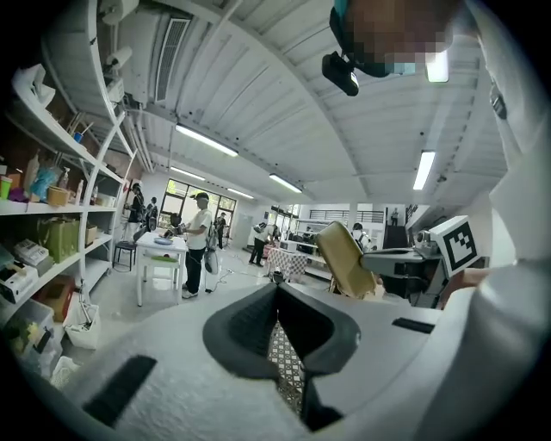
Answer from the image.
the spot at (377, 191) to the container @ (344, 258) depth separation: 301cm.
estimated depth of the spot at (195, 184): 459cm.
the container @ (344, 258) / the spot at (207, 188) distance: 548cm.
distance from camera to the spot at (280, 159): 296cm.
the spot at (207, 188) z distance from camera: 472cm.
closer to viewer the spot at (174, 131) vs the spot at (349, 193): The spot at (174, 131).
